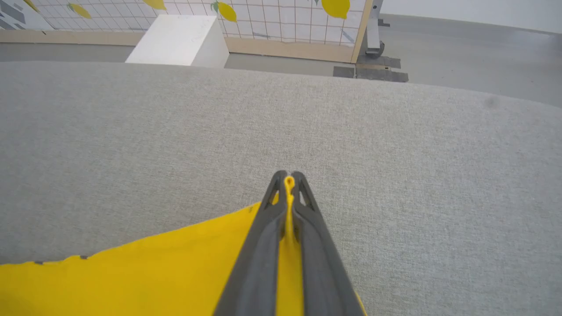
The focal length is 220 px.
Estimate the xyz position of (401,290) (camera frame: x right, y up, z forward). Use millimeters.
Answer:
(91, -101, 163)

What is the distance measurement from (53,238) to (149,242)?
0.10 metres

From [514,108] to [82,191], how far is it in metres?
0.49

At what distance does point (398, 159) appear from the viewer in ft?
0.70

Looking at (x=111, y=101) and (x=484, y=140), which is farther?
(x=111, y=101)

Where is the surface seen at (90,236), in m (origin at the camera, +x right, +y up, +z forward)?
(-0.174, -0.072, 0.191)

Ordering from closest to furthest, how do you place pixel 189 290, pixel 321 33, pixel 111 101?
1. pixel 189 290
2. pixel 111 101
3. pixel 321 33

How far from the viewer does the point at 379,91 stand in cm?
26.5

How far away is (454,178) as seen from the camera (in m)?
0.20

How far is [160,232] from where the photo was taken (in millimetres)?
190

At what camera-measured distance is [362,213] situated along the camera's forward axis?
0.623ft

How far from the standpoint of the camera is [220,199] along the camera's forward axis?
0.20 m

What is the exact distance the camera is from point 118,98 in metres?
0.27

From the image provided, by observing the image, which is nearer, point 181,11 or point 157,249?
point 157,249

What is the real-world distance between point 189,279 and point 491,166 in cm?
29.2

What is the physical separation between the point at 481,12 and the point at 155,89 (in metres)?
1.00

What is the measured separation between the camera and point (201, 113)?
0.824 feet
